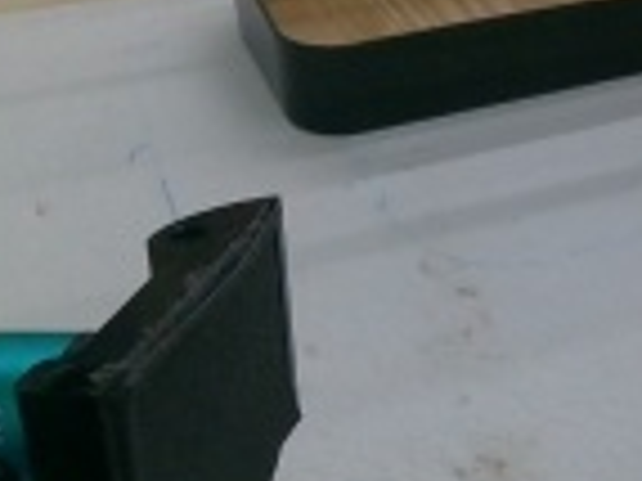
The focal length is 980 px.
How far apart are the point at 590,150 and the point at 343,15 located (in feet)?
0.356

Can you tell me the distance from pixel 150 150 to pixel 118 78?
5.0 centimetres

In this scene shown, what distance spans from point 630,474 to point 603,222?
86 mm

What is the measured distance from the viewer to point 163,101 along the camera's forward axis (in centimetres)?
32.7

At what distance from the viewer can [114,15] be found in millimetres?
383

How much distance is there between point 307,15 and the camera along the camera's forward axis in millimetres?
349

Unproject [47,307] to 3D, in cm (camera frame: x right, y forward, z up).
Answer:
(-6.2, 24.8, -1.6)

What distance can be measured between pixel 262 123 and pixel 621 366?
0.145 m

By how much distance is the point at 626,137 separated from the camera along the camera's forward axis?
293 mm

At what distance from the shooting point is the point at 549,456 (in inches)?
7.80

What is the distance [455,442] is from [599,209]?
9.3 cm

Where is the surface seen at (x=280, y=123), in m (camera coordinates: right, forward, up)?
(-0.011, 0.312, 0.037)

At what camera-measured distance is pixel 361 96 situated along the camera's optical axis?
296 mm

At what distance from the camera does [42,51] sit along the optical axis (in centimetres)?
36.2

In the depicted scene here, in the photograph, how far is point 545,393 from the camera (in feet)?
0.694

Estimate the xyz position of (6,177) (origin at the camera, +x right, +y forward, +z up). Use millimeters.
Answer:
(-85, 295, 18)

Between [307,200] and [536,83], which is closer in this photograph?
[307,200]

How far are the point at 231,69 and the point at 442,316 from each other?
145 mm

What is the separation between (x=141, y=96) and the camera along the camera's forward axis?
33.1 centimetres
